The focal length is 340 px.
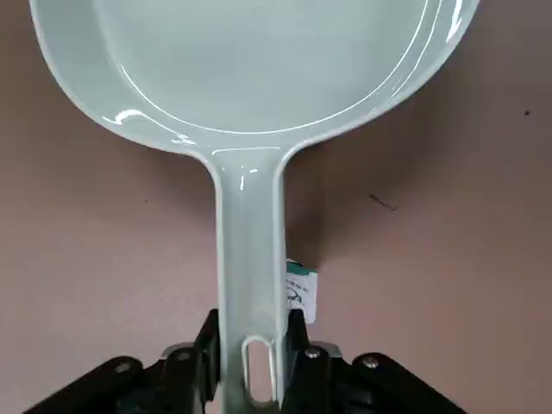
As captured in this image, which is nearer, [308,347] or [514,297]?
[308,347]

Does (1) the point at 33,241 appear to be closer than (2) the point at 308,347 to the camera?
No

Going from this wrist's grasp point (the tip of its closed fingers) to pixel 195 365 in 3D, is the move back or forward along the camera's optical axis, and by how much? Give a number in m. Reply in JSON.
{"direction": "back", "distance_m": 0.052}

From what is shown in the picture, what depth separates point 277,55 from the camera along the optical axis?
18.8 cm

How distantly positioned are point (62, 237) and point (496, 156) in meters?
0.296

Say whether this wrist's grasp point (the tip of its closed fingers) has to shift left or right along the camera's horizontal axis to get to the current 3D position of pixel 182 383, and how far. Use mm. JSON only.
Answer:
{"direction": "left", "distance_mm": 18}

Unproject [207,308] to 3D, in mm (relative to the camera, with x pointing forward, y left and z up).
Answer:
(235, 49, -71)

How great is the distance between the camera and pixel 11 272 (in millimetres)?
249

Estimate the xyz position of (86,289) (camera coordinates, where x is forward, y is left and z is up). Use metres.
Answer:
(0.244, 0.140, -0.060)

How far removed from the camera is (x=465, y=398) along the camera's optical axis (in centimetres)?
22.4

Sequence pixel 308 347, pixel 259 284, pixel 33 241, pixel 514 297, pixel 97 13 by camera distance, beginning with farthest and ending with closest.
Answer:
1. pixel 33 241
2. pixel 514 297
3. pixel 97 13
4. pixel 259 284
5. pixel 308 347

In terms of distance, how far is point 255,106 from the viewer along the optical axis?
0.186 metres

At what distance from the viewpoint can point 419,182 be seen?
0.680ft

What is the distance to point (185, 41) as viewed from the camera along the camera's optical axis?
0.621 ft

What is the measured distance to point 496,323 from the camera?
214mm

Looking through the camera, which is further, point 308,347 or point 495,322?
point 495,322

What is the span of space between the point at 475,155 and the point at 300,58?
12.0cm

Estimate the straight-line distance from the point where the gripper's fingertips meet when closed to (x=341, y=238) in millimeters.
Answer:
87

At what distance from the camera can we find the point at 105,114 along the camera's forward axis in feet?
0.507

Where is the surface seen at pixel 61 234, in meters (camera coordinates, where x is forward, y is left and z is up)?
(0.240, 0.156, -0.019)

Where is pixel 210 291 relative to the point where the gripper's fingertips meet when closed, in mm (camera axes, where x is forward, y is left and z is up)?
(78, 38, -3)

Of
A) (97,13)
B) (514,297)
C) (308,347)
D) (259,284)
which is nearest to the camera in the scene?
(308,347)

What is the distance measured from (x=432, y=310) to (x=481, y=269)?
4.0cm

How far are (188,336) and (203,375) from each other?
140 mm

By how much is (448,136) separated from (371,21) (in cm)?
8.1

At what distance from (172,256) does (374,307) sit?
14.2 cm

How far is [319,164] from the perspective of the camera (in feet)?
0.697
